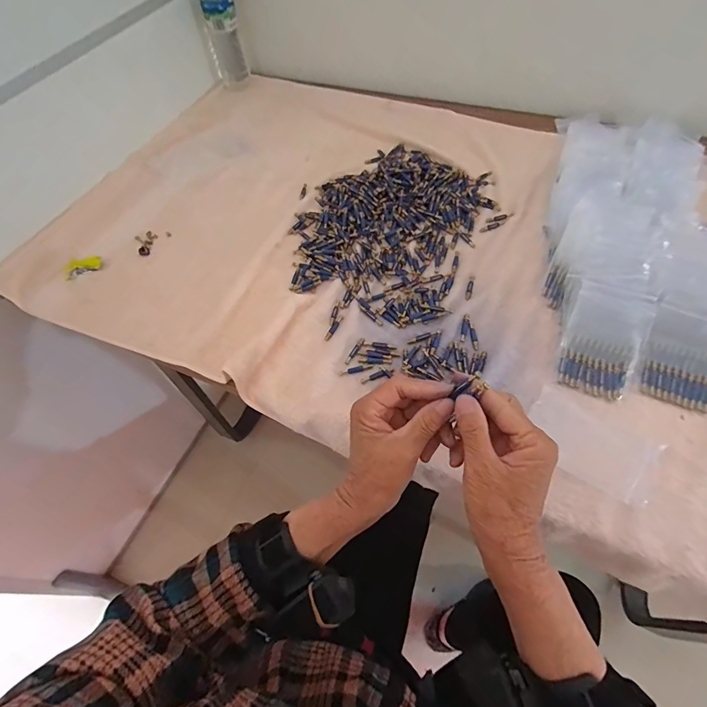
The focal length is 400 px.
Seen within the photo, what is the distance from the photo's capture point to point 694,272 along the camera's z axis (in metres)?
0.444

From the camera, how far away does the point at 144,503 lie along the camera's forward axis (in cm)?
105.0

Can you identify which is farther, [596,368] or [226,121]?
[226,121]

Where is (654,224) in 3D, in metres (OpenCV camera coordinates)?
(0.354, -0.152, 0.469)

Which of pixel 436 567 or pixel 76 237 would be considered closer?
pixel 76 237

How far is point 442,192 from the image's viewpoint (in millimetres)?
611

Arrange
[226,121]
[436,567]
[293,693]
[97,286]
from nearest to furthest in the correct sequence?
1. [293,693]
2. [97,286]
3. [226,121]
4. [436,567]

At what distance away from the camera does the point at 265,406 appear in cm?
45.2

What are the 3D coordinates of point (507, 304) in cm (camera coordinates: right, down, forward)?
(19.3, -6.2, 50.0)

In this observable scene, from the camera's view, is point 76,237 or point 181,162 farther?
point 181,162

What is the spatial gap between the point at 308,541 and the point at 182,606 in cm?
11.5

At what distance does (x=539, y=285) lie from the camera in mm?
513

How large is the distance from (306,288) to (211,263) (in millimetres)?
154

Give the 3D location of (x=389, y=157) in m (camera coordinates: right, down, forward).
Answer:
(0.062, -0.335, 0.680)

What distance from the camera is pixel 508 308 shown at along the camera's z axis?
49.6cm

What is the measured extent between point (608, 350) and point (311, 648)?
1.467ft

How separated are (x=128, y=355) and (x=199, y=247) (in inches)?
13.87

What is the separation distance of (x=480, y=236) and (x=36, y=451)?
0.907 metres

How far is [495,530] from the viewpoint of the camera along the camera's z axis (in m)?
0.261

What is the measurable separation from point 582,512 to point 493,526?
16.4 cm

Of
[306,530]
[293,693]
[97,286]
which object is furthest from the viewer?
[97,286]

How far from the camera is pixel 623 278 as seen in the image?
17.64 inches

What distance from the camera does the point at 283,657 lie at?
39.6 centimetres
